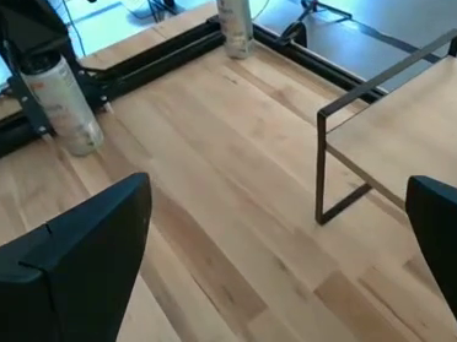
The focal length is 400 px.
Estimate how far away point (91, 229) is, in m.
0.072
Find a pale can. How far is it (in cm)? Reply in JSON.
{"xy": [46, 72], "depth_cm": 50.2}
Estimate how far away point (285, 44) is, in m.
0.743
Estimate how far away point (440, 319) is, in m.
0.385
